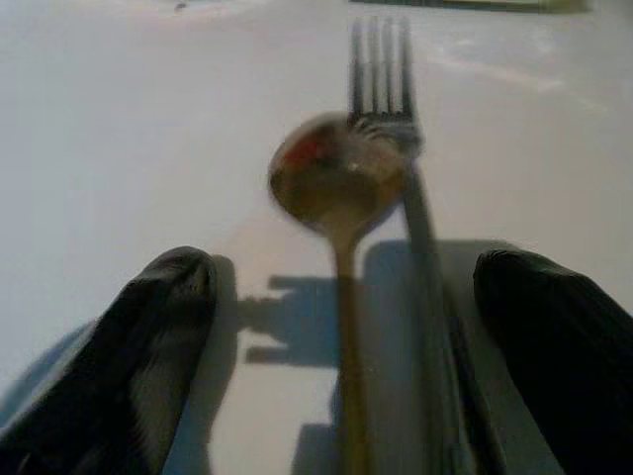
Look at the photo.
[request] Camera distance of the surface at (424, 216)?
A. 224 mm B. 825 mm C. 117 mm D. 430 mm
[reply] C.
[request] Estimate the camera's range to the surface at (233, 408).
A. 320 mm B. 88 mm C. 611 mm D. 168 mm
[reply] B.
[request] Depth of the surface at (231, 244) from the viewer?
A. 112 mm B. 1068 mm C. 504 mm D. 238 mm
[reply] A.
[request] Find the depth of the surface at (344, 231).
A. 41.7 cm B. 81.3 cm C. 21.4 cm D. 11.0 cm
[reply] D.
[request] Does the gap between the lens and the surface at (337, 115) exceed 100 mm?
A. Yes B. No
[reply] A.
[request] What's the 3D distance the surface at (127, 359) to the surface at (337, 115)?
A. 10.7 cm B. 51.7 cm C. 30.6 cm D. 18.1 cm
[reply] A.
